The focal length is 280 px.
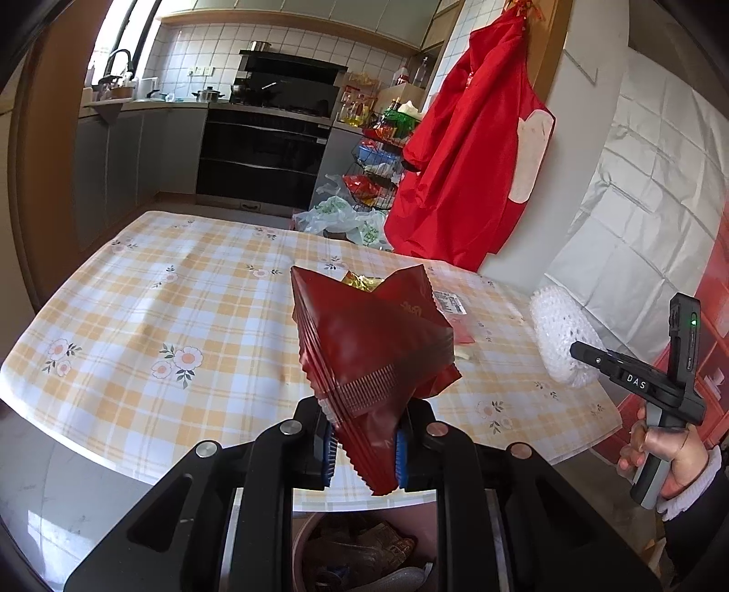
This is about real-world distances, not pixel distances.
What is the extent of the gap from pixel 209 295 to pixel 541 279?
1.020 m

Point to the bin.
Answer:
[360,547]

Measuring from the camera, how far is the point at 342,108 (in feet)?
5.824

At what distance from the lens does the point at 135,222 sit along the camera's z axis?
1.582 ft

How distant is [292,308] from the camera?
0.425 metres

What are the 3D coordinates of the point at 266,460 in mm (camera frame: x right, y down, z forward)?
(-26, 42, 63)

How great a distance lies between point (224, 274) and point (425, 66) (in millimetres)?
1901

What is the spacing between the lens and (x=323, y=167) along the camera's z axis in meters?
1.778

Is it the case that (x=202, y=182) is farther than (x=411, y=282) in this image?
Yes

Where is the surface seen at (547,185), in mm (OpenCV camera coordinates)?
(561, -355, 660)

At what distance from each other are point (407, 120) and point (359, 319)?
1.425 meters

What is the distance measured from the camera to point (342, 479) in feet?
0.779

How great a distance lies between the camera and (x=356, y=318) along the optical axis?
0.295ft

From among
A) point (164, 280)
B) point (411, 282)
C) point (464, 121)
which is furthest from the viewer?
point (464, 121)

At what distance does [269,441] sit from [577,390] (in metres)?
0.687

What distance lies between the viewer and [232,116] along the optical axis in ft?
4.670

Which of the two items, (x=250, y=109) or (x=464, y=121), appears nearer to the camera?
(x=464, y=121)

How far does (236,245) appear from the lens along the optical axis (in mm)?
529
